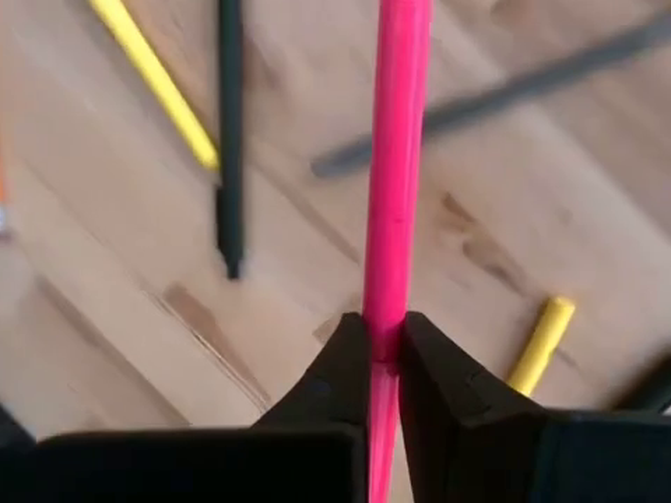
More than 400 mm between the camera and the point at <477, 165>? (yes/no)
No.
How much extra distance from the camera does the point at <473, 69> have compared with the pink pen located at <399, 139>? [mm]
From the camera, the point at <473, 69> is more distant than the pink pen located at <399, 139> by 81 mm.
Find the distance between the point at <239, 302> and the camera. [mm]
In this image, the depth of the point at <239, 302> is roughly 212 mm.
Estimate, in the real 3D scene, the distance from the point at <239, 302> to the point at <376, 289>. [mm]
The direct distance between the point at <239, 302> and the point at <376, 289> works out to 130 mm.
Of the point at <10, 447> and the point at <305, 355>, which one is farther from the camera?
For the point at <305, 355> versus the point at <10, 447>, the deeper object is the point at <10, 447>.
How far does the camera sit from the point at <51, 25>? [mm]
The depth at the point at <51, 25> is 202 mm.
